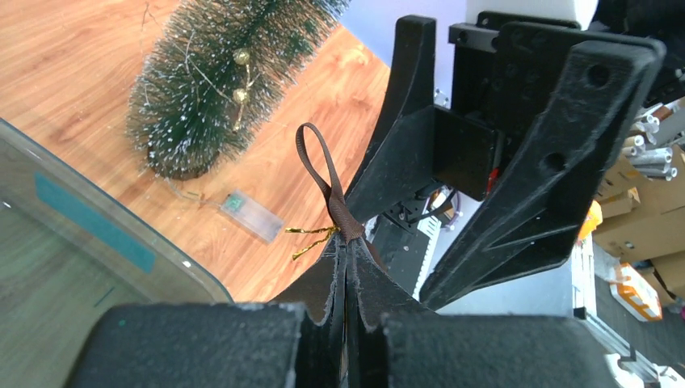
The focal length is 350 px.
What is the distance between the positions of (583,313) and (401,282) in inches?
18.33

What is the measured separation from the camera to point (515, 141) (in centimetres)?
18.2

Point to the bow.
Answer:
[319,166]

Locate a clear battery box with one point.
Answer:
[250, 215]

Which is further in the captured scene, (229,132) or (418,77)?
(229,132)

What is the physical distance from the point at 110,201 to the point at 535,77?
0.33 m

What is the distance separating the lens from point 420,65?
17.8 centimetres

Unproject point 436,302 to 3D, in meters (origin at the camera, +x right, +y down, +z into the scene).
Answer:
(0.038, 0.045, 0.149)

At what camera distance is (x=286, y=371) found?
0.03 meters

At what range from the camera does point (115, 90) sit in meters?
0.43

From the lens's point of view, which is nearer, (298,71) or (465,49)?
(465,49)

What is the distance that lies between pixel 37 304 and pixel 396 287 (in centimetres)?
37.7

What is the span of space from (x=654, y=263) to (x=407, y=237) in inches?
123.33

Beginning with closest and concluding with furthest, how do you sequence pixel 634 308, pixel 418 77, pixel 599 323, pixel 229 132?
pixel 418 77
pixel 229 132
pixel 599 323
pixel 634 308

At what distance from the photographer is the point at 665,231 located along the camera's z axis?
2.40 m

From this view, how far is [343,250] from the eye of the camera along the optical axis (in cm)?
11.8

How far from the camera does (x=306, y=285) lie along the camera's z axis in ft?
0.29

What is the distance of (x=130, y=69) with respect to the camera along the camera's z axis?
45.1 centimetres

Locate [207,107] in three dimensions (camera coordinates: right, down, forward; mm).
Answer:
(-121, -76, 296)
